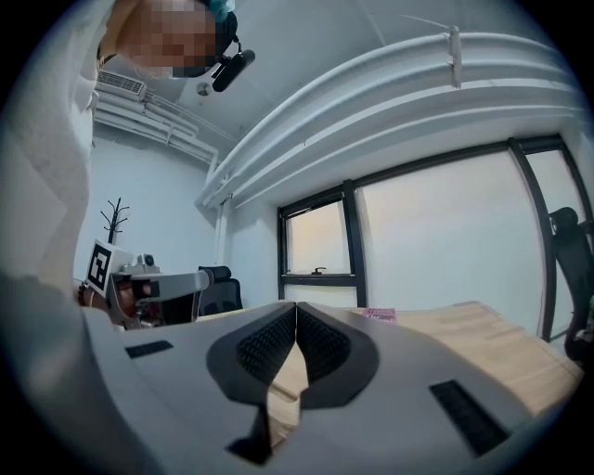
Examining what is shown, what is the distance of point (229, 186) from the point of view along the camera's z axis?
1569mm

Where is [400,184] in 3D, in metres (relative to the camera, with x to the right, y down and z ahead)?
(0.904, -0.417, 1.020)

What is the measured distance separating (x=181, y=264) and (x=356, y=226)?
2276 mm

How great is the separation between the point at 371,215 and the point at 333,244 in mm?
449

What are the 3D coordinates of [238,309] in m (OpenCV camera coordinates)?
(-0.568, 0.750, 1.189)

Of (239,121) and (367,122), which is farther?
(239,121)

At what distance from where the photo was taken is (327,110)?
76.7 cm

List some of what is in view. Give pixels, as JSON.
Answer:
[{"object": "tabletop", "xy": [483, 343]}]

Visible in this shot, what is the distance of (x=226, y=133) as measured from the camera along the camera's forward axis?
191.6 centimetres

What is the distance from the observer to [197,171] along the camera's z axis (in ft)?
6.635

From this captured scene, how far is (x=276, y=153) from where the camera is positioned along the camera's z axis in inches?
45.05

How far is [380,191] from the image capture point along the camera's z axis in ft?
3.703

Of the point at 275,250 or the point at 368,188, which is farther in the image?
the point at 275,250

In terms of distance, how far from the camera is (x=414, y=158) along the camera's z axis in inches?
34.67

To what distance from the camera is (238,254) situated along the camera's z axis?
1803 millimetres

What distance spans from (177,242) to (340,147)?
234.2cm

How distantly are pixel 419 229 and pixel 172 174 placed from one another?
3.153 m

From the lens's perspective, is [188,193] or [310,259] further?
[188,193]
